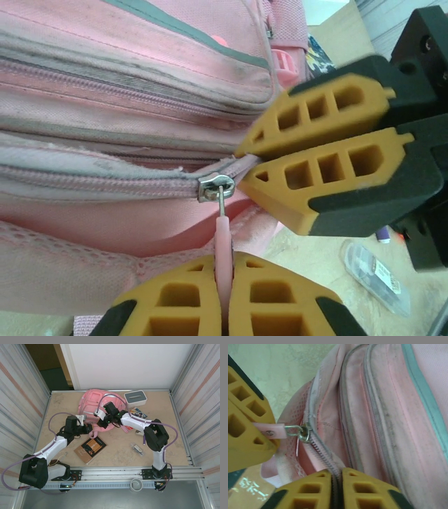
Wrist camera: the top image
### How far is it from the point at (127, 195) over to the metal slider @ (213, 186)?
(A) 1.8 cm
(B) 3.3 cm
B

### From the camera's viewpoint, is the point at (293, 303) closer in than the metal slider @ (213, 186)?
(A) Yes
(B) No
A

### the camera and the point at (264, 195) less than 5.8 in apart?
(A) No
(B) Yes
B

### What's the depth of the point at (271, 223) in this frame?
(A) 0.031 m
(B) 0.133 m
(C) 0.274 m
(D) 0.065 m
B

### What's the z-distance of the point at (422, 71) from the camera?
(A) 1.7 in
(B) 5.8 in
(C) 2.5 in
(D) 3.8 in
D

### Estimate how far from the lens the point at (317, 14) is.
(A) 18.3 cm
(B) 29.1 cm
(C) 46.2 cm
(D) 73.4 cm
C

